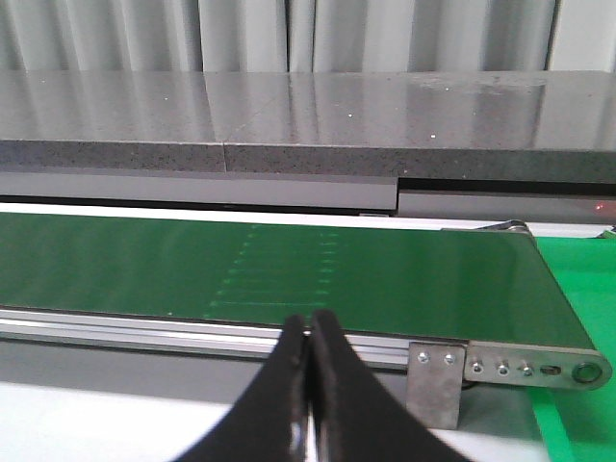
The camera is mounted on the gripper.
- Compared with the point at (x=112, y=402), is the point at (x=466, y=353) farther from the camera? (yes/no)
- no
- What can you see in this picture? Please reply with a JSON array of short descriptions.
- ["dark green flat surface", "silver metal rail", "metal bracket with screws", "bright green surface", "grey stone-like panels", "dark blurry pointed shape in the foreground"]
- Give the depth of the point at (x=433, y=370) relative to the camera. A rough figure will do.
- 300 mm
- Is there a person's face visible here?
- No, there isn't.
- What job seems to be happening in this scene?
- It isn't clear from this view, since nothing is visibly being held or moved.
- quick q: the point at (x=596, y=386) farther from cam than the point at (x=54, y=348)? (yes/no)
- no
- How far is the point at (x=584, y=372) from me, looking through this camera? A rough figure will do.
- 283 mm
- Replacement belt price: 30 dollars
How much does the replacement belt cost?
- The replacement belt costs 30 dollars.
